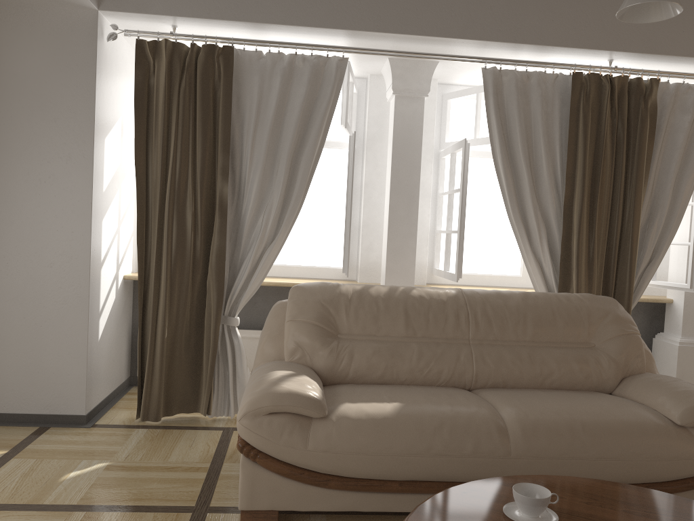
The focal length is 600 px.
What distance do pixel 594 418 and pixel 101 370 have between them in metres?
2.76

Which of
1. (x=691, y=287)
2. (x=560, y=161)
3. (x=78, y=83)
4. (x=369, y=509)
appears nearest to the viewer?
(x=369, y=509)

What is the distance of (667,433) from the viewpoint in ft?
7.91

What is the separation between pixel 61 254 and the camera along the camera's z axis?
333cm

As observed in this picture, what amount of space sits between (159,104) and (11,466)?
2015 millimetres

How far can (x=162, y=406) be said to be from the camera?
3.55 meters

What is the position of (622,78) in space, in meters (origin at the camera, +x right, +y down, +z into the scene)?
(1.68, -1.11, 3.66)

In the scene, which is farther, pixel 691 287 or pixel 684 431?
pixel 691 287

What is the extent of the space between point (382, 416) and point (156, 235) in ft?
6.01

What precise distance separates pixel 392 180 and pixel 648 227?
1648 millimetres

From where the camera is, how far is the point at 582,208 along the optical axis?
11.8 ft

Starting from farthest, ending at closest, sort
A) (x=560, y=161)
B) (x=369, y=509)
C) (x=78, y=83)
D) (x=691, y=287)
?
1. (x=691, y=287)
2. (x=560, y=161)
3. (x=78, y=83)
4. (x=369, y=509)

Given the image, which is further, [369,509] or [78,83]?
[78,83]

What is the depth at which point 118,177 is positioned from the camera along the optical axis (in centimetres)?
378

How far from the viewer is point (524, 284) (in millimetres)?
4596

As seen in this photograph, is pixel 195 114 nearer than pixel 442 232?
Yes

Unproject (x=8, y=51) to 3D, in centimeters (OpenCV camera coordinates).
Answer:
(-183, -113, 325)

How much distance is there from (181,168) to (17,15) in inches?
45.8

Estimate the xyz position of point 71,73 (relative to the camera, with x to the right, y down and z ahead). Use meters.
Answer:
(-1.51, -1.02, 3.29)

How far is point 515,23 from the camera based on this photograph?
137 inches

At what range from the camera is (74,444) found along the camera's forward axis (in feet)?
10.2

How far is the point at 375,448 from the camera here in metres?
2.28

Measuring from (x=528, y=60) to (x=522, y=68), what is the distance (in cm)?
41
